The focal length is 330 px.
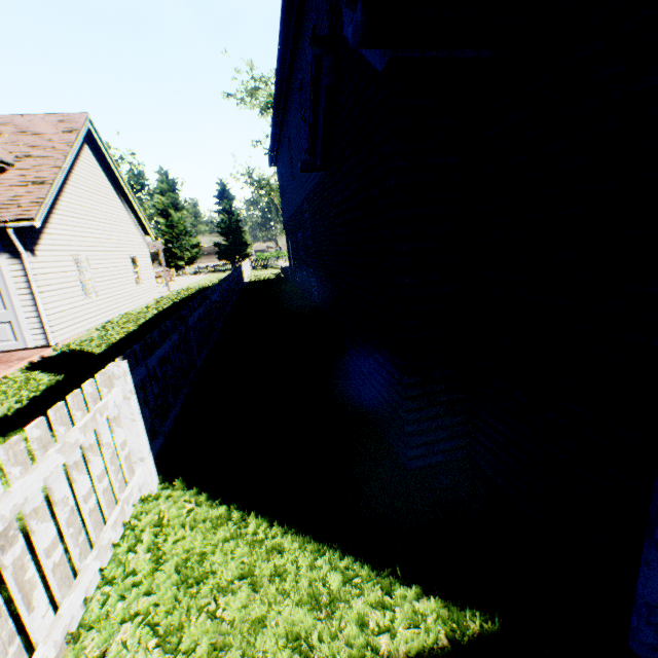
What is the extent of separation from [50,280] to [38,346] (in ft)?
6.75

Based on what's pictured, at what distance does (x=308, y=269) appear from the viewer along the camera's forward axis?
1179 cm

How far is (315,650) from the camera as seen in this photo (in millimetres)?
1848

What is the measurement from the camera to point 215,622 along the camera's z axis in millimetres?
1996

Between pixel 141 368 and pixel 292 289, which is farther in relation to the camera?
pixel 292 289

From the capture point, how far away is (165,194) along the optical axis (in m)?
42.4

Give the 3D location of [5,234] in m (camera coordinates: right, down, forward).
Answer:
(-8.73, -2.54, 8.88)

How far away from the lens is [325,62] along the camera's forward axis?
10.9 feet

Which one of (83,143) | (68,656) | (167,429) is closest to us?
(68,656)

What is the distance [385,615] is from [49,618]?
6.08ft

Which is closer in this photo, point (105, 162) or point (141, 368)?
point (141, 368)

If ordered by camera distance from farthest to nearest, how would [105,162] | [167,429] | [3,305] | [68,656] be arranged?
[105,162], [3,305], [167,429], [68,656]

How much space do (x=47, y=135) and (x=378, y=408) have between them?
1520 centimetres

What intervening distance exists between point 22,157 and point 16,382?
8.41 m

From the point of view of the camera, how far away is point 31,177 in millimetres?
9883

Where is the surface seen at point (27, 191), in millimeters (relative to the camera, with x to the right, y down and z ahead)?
(-8642, -3931, 9422)

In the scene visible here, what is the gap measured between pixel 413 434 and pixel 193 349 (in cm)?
405

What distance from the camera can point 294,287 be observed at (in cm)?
1784

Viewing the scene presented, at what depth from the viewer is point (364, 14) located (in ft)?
5.22

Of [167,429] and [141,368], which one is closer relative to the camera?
[141,368]

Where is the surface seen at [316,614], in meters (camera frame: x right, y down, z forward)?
(-0.08, 1.76, 2.03)

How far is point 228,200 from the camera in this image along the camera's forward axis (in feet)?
149

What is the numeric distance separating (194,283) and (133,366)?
28244 millimetres
